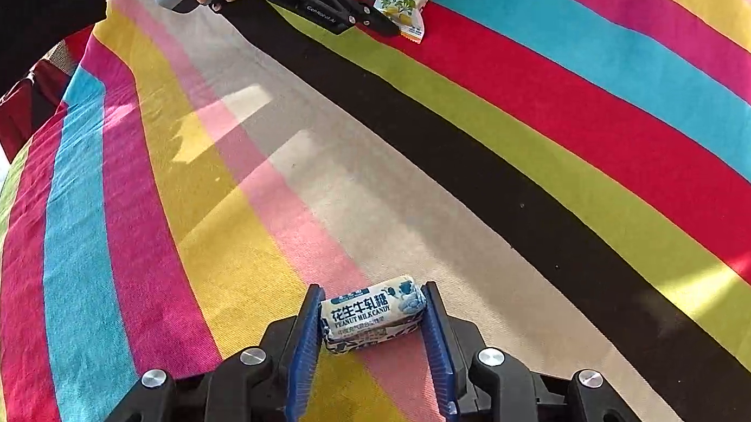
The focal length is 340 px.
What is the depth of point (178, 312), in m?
0.12
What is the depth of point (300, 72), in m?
0.25
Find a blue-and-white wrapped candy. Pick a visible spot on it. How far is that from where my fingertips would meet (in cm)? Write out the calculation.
Where the fingertips would meet: at (374, 304), depth ≈ 12.9 cm
Blue-and-white wrapped candy: at (371, 315), depth ≈ 10.6 cm
Forward = object depth − fingertip depth = 10.6 − 12.9 = -2.3 cm
Right of the fingertips ≈ -0.1 cm
Down from the fingertips ≈ -0.3 cm
Straight-line distance = √(forward² + right² + down²) = √((-2.3)² + (-0.1)² + (-0.3)²) = 2.3 cm
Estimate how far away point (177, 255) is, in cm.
14.4
